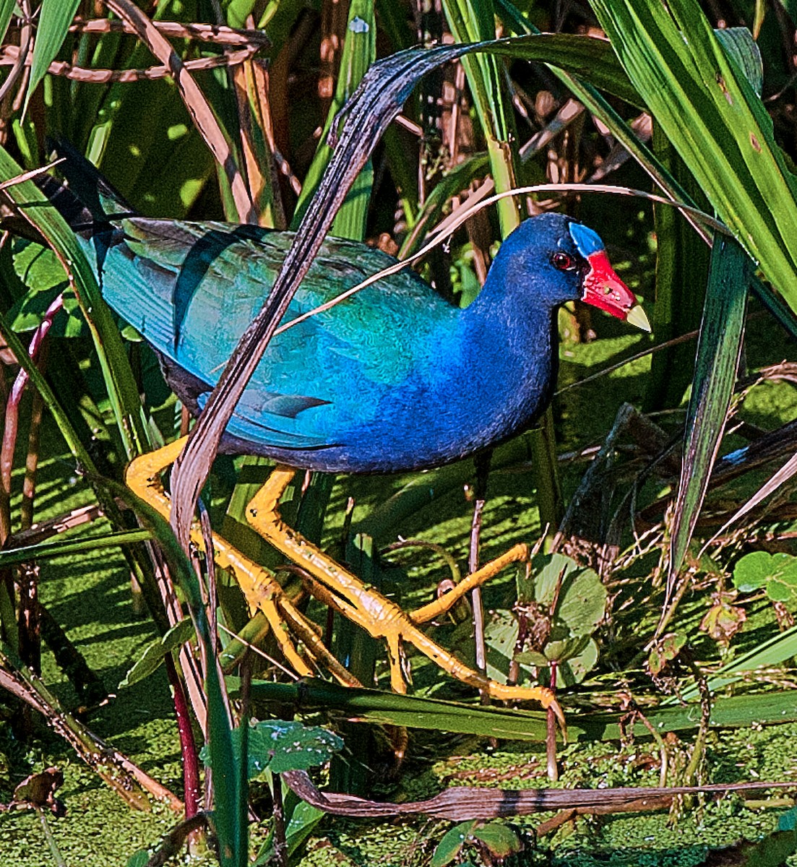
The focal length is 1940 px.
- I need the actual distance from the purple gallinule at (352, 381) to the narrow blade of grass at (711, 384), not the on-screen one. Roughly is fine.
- 24 centimetres.
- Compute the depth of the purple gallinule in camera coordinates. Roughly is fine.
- 94 centimetres.
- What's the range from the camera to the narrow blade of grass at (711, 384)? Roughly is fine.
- 75 centimetres.
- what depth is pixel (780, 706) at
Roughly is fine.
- 92 centimetres.
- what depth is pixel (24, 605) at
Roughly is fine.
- 99 centimetres.
